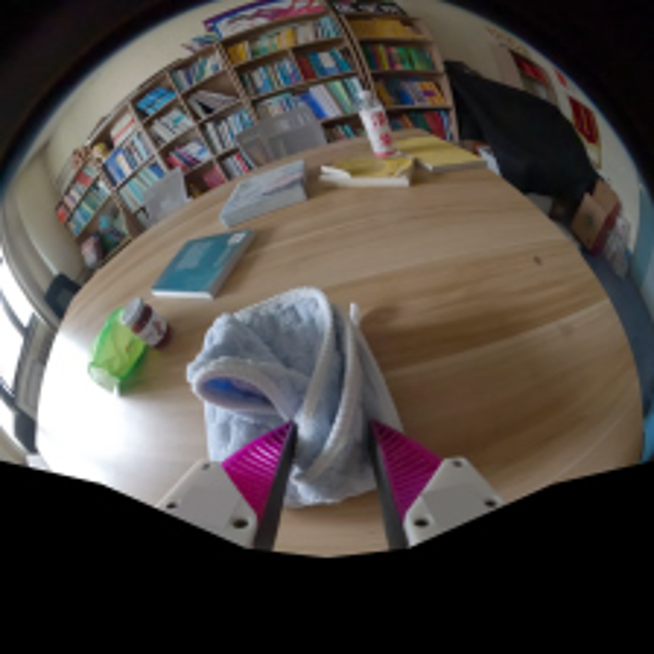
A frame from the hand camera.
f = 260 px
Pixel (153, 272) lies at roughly 59.7 cm from the camera.
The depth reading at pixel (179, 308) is 43.9 cm.
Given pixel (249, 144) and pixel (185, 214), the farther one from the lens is pixel (249, 144).
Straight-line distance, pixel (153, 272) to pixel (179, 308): 28.9 cm.
